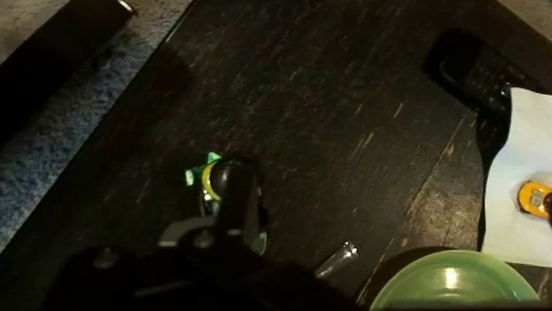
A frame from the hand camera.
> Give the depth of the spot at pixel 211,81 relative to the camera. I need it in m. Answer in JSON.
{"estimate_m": 0.48}
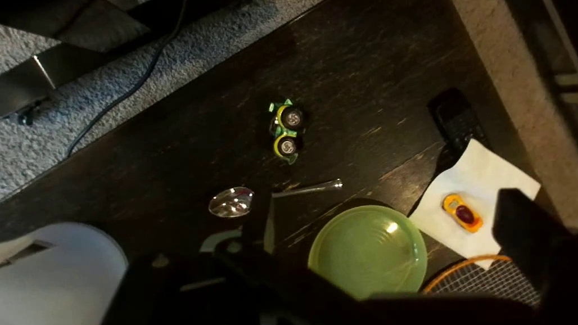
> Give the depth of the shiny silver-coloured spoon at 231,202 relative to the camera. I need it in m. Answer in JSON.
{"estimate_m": 0.60}
